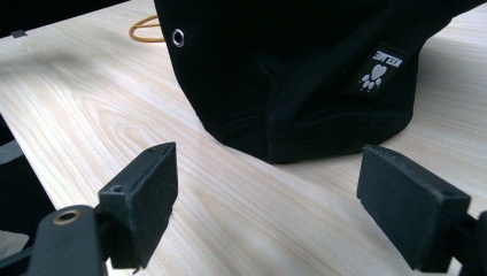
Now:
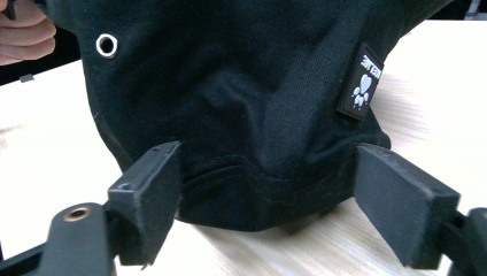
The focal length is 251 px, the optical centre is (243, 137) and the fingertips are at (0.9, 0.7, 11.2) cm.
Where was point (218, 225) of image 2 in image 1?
[245, 151]
